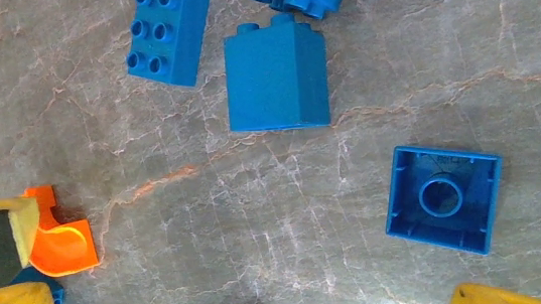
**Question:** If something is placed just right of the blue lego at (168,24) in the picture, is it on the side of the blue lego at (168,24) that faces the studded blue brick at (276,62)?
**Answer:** yes

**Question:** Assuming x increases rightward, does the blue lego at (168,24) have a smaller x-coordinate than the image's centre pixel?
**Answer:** yes

